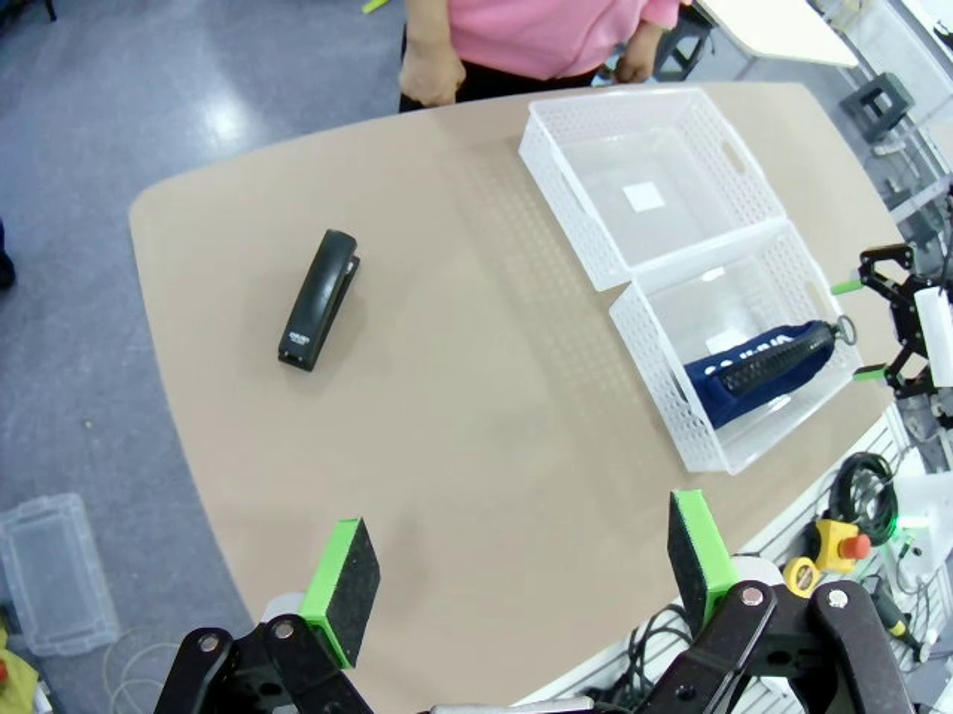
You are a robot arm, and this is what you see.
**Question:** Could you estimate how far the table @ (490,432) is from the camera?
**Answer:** Estimated at 0.490 m.

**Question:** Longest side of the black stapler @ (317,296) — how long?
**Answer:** Around 0.120 m long.

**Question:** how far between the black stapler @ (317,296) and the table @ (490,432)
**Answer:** That's roughly 0.195 m.

